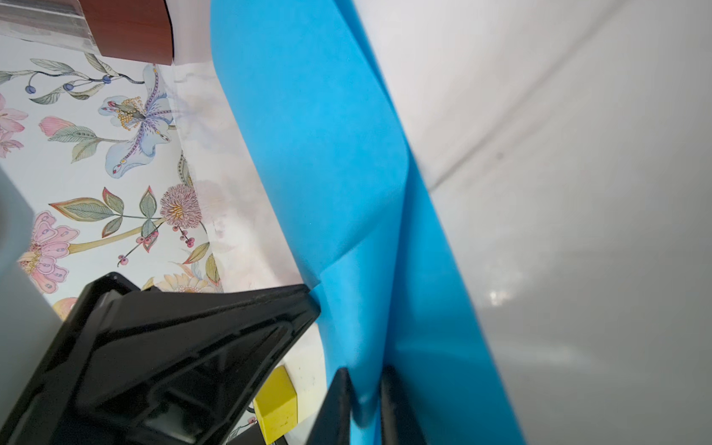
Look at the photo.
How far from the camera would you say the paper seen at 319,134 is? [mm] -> Approx. 79mm
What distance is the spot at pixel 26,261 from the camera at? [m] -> Approx. 0.505m
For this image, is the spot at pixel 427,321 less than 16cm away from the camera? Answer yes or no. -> Yes
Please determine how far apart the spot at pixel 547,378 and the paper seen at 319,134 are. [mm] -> Approx. 72mm
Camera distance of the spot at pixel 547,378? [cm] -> Approx. 4.9cm
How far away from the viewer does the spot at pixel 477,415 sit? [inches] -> Approx. 2.5in
